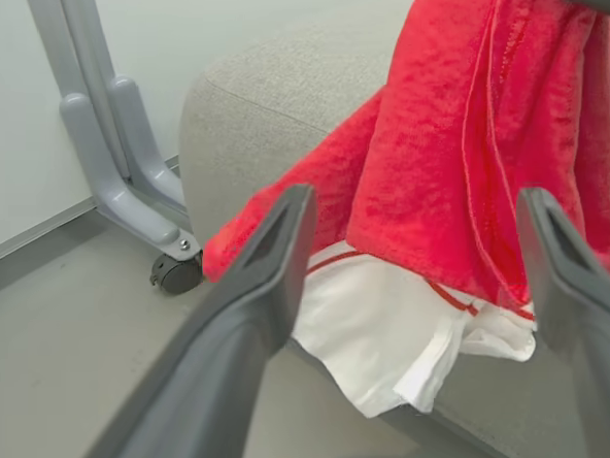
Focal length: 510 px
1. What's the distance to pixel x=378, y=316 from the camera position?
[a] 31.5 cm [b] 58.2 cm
[a]
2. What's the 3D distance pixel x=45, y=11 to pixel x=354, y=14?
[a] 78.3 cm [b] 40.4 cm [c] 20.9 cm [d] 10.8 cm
[b]
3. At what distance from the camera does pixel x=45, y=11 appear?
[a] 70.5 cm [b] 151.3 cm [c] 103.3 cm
[a]
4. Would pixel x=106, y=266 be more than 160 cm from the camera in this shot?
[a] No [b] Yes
[a]
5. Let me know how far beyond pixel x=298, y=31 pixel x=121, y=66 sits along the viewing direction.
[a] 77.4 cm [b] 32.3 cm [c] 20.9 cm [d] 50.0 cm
[c]
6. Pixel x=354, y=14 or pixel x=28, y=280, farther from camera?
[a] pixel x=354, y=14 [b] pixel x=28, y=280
[b]
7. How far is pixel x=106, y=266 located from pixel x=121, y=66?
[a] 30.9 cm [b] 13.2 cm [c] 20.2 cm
[a]
